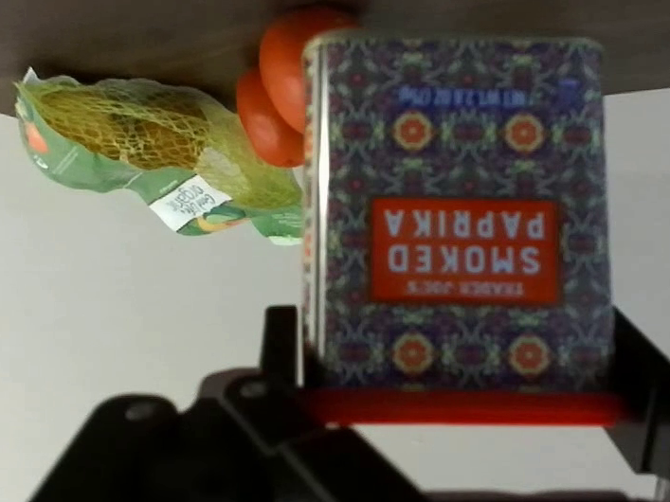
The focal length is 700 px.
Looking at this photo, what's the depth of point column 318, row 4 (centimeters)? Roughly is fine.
33
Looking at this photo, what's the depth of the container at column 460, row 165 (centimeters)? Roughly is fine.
14
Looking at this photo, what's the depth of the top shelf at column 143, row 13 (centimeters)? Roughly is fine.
34
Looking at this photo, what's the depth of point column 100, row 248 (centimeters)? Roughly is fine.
84
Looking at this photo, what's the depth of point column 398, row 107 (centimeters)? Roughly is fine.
14
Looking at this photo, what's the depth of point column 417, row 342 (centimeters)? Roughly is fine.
13
